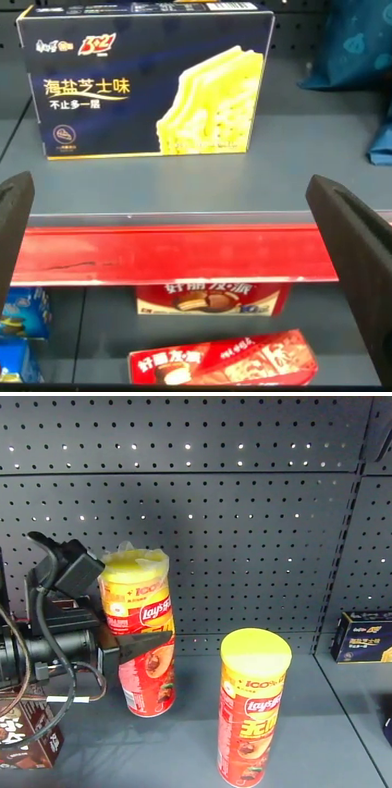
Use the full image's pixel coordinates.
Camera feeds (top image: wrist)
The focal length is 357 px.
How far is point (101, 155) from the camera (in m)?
0.277
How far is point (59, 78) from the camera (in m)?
0.237
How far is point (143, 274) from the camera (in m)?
0.240
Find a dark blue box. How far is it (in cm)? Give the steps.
Position in the image: (144, 81)
Edges: (29, 83), (262, 75)
Apparent size = sqrt((262 - 29)^2 + (83 - 75)^2) = 233 px
True size: about 15.7 cm
Depth = focal length * true size / apparent size = 357 * 15.7 / 233 = 24.1 cm
